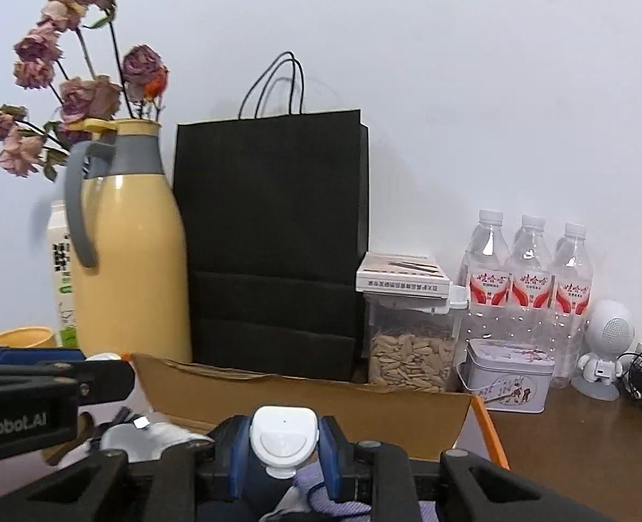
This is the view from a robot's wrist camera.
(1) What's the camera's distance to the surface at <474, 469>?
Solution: 0.077 m
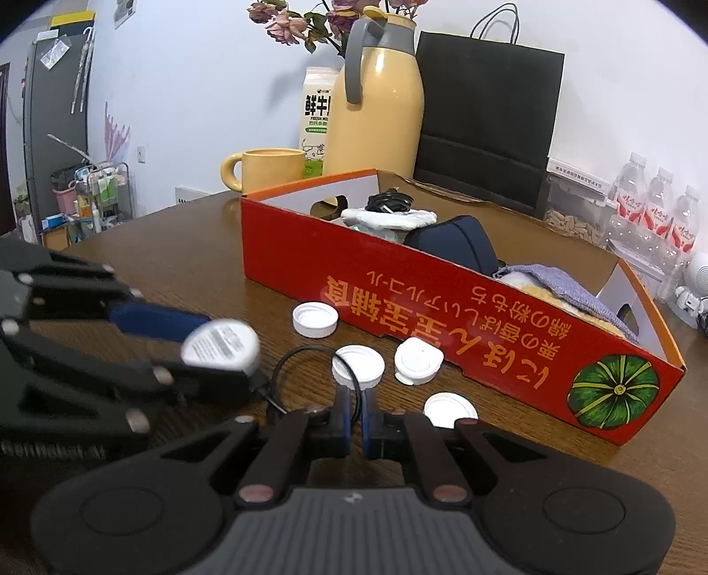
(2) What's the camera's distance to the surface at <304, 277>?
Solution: 0.229 m
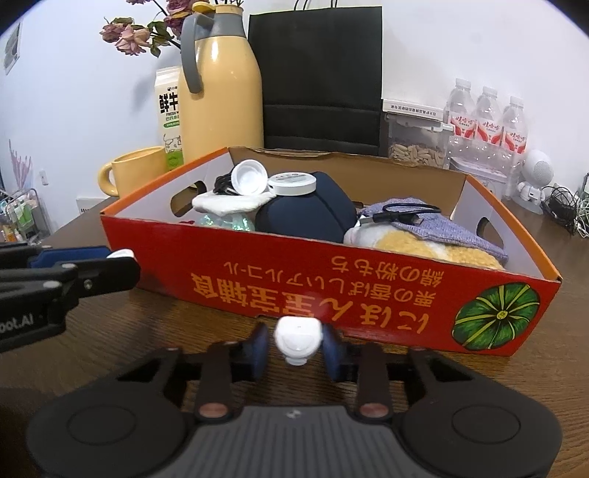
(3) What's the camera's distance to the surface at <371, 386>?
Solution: 0.066 m
